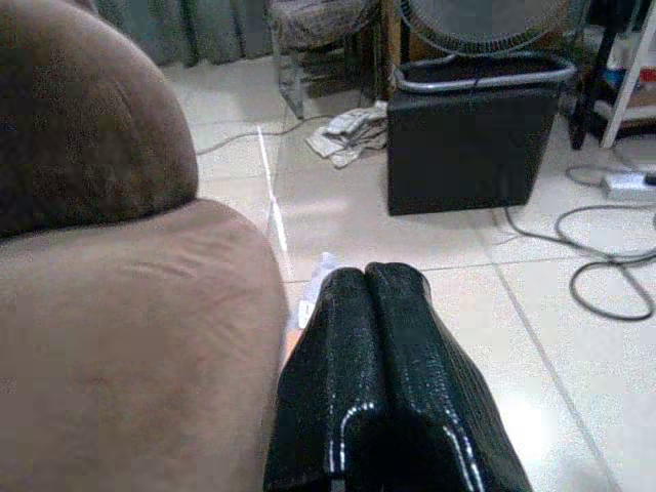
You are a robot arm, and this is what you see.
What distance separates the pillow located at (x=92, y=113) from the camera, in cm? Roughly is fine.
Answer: Estimated at 50 cm.
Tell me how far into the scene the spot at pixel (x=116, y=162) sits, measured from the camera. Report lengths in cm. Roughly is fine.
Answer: Depth: 52 cm.
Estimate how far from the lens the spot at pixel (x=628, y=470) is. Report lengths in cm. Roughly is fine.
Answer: Close to 61 cm.
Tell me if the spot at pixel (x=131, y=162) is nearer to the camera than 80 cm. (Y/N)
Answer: Y
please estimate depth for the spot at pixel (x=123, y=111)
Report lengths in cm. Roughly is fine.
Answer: Around 51 cm.
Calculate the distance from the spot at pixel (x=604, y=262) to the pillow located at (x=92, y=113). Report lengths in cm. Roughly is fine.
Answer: That's roughly 101 cm.
